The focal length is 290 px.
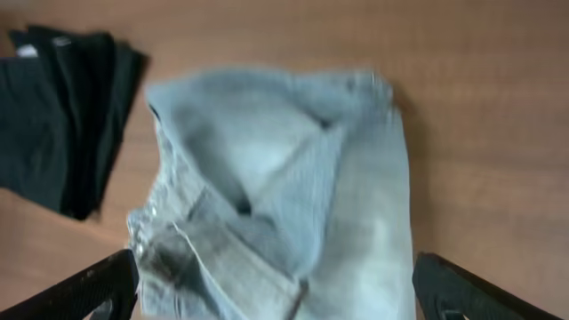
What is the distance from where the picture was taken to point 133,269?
9.3 cm

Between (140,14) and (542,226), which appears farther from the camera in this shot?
(140,14)

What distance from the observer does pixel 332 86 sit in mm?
245

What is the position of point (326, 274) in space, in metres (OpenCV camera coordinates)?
(0.037, 0.095, 0.237)

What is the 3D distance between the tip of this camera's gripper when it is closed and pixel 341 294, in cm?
16.5

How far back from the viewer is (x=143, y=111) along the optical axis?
38.4 cm

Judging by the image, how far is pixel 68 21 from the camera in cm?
48.1

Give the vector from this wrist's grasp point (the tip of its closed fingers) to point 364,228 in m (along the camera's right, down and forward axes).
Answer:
(0.067, 0.021, 0.138)

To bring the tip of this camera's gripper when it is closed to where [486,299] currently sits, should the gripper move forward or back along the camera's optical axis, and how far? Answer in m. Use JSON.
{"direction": "back", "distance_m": 0.031}

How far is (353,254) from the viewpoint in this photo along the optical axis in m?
0.23

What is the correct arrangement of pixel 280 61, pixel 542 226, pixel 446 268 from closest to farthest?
pixel 446 268
pixel 542 226
pixel 280 61

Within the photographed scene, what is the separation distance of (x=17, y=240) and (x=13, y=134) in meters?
0.18

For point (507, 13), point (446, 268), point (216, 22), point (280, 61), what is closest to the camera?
point (446, 268)

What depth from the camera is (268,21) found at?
32.0 centimetres

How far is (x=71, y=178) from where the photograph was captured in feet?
1.22

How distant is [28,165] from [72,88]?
0.13 m

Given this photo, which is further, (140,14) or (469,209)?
(140,14)

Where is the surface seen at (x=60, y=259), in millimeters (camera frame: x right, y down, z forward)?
(-328, 148, 422)

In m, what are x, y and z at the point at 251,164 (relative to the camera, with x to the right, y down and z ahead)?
(-0.029, 0.005, 0.277)

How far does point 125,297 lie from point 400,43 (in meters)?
0.28

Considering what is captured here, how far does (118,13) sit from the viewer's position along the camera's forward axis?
0.43 metres

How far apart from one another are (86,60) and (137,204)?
8.09 inches

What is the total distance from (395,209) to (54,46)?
0.45 meters

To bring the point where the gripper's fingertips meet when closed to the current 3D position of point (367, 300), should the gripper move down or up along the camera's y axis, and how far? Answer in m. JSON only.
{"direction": "down", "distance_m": 0.078}

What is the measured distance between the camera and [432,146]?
241 millimetres

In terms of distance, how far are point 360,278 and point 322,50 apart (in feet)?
0.71

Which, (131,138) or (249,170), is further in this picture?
(131,138)
